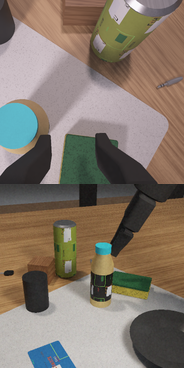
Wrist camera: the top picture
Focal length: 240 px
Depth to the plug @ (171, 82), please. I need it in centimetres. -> Approx. 30.9 cm
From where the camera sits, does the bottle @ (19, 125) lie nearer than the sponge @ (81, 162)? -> Yes
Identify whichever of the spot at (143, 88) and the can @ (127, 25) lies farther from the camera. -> The spot at (143, 88)
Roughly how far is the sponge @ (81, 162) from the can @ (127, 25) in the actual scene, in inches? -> Approx. 5.8 in
